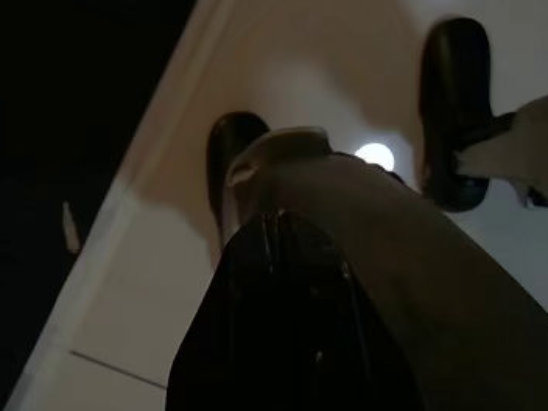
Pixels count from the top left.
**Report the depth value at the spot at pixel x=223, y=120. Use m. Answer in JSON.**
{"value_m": 0.623}

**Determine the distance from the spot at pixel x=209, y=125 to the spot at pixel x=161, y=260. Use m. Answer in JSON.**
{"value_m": 0.148}

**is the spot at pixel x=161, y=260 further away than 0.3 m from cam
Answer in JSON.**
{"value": true}

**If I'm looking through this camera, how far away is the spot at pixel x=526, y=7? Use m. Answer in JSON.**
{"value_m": 0.654}

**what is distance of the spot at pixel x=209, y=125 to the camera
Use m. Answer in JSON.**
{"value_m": 0.626}

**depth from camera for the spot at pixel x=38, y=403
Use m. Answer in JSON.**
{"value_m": 0.663}

